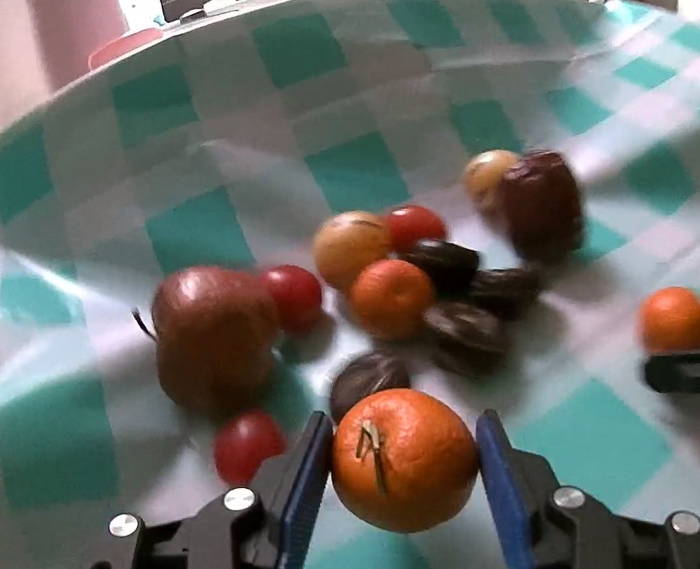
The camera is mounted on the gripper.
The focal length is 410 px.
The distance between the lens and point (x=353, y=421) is 10.0 cm.
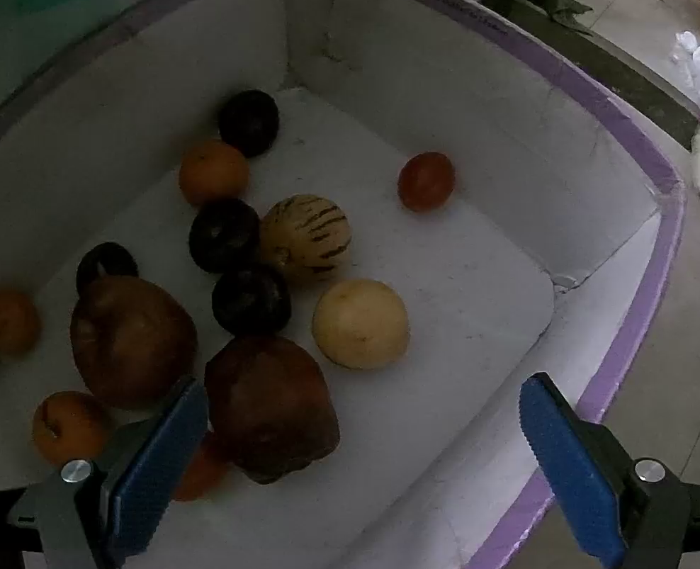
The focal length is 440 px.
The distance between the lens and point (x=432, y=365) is 22.1 cm.
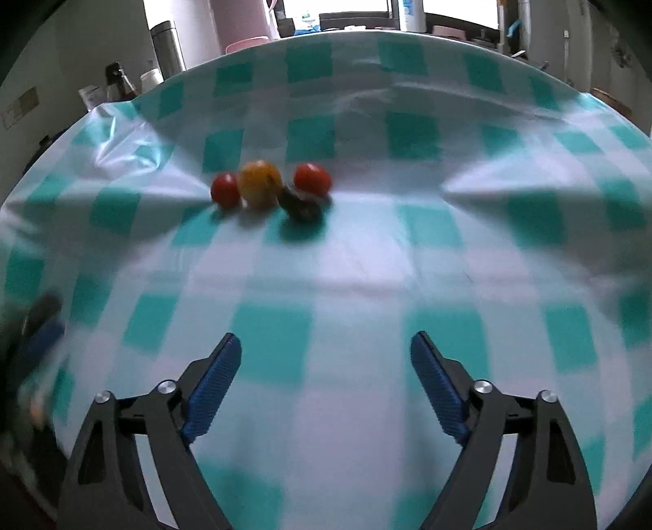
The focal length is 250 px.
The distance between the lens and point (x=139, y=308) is 17.8 cm.
